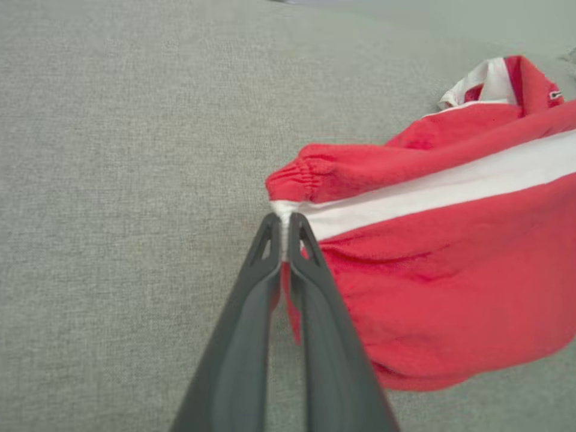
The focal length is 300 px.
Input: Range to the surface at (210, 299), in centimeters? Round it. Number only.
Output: 15
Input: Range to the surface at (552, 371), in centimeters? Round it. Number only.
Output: 19
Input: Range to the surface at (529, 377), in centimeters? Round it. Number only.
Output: 18
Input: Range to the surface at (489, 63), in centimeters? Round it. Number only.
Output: 27
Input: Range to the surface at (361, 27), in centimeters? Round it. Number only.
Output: 33
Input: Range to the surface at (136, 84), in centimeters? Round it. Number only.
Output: 20
